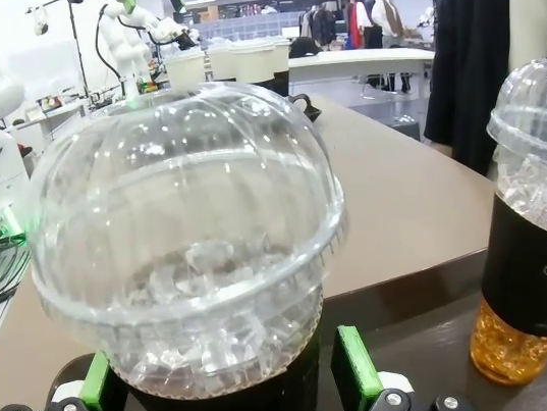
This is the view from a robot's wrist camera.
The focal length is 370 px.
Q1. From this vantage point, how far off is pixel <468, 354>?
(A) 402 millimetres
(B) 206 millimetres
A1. B

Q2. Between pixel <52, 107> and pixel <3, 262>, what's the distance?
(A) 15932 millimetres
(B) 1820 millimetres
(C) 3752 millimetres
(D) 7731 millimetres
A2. B

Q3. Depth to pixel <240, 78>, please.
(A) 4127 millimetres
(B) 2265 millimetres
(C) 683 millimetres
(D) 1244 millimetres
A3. C

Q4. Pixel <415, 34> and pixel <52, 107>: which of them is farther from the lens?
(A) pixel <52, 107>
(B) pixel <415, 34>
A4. B

